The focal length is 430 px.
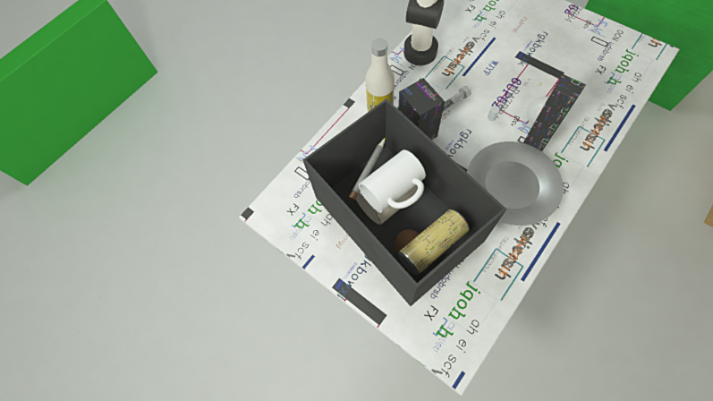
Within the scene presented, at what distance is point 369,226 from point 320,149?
8.13 inches

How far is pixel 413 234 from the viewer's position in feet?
2.688

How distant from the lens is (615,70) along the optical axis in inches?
39.84

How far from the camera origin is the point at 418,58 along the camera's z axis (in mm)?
1024

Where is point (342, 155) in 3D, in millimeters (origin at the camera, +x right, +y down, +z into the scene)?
(-29, -90, 850)

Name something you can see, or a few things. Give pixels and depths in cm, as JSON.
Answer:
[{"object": "mug", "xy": [394, 183], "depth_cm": 74.2}, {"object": "marker", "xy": [367, 170], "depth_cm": 81.6}, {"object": "box", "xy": [422, 106], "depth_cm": 84.4}]

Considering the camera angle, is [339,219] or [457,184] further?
[339,219]

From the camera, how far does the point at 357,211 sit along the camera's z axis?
902 millimetres

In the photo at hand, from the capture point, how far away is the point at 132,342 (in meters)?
1.579

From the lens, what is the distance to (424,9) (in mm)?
914

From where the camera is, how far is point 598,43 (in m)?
1.046

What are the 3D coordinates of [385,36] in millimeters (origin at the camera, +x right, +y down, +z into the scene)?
(140, -809, 2101)

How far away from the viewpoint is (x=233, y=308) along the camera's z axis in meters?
1.608

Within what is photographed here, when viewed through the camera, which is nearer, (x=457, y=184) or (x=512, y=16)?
(x=457, y=184)

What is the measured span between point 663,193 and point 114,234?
86.75 inches

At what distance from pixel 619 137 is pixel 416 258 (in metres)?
0.556

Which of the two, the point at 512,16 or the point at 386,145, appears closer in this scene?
the point at 386,145

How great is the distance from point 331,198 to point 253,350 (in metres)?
0.995
